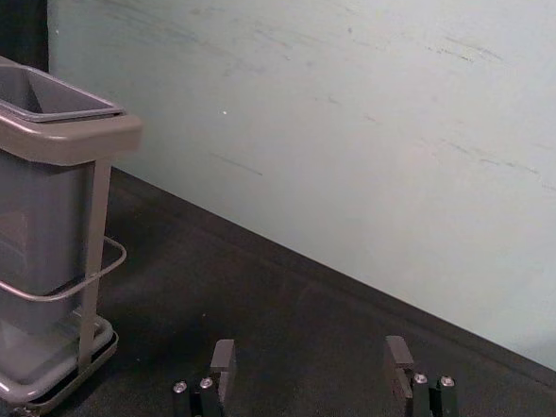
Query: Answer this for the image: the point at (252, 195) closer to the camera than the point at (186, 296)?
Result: no
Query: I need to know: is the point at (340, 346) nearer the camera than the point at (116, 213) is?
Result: yes
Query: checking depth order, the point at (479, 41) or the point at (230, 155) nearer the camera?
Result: the point at (479, 41)
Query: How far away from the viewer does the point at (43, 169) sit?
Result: about 150 mm
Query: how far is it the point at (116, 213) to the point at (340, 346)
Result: about 258 mm
